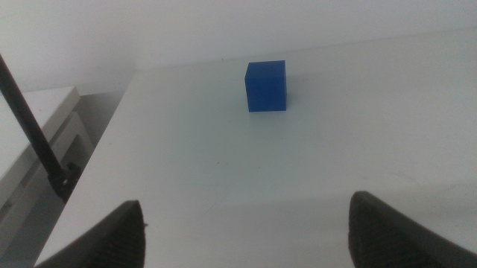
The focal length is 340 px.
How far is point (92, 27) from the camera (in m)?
0.574
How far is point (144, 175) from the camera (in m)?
0.363
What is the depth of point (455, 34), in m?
0.566
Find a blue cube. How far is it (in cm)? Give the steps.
Pixel: (266, 85)
Opposite edges: (264, 62), (266, 111)
Apparent size = sqrt((266 - 264)^2 + (111 - 62)^2) = 49 px
Real size ≈ 6.4 cm
Depth = focal length * real size / apparent size = 340 * 6.4 / 49 = 44.4 cm
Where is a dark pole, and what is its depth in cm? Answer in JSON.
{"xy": [30, 127], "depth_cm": 41.0}
